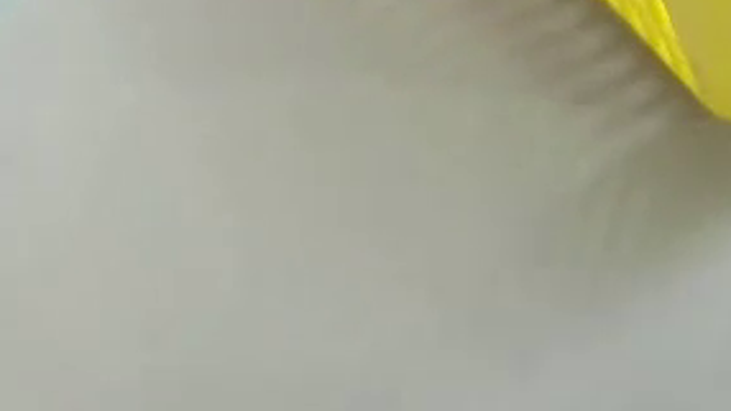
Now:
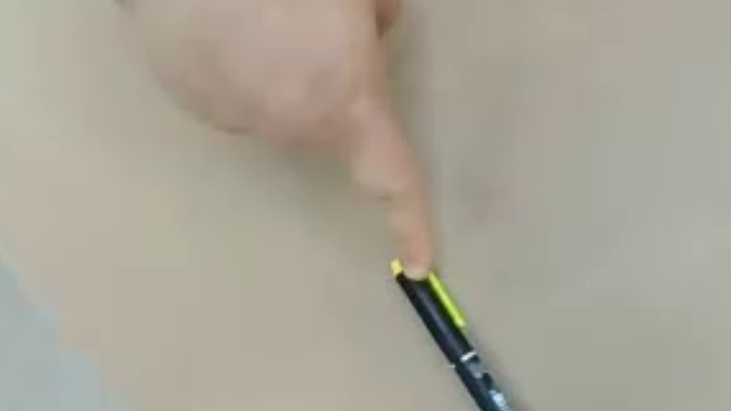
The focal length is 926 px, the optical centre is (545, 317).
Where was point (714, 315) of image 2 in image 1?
out of view
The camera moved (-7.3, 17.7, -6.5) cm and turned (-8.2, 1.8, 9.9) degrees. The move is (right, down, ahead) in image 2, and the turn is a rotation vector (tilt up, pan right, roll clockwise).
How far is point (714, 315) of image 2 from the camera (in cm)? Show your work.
In image 1: out of view, so can't triangulate
Depth ≈ 35.2 cm
